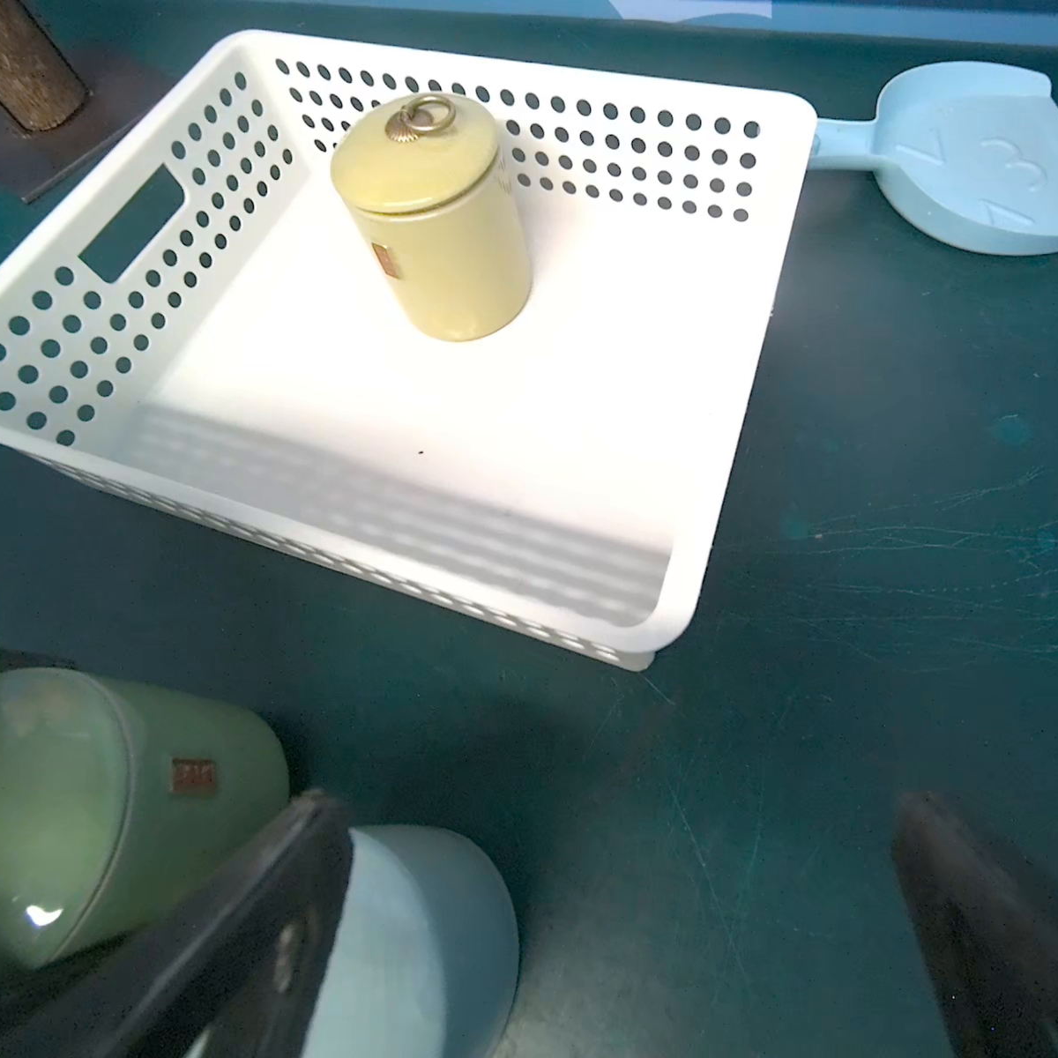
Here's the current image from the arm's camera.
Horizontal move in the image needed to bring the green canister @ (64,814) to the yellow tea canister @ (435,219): right.
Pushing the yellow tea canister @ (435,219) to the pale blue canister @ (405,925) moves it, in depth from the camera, closer
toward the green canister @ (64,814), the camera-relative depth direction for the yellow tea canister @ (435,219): closer
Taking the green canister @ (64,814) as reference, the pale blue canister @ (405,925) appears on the right side in the photo.
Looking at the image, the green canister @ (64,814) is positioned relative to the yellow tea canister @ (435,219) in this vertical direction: down.
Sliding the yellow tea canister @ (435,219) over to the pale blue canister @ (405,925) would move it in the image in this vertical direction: down.
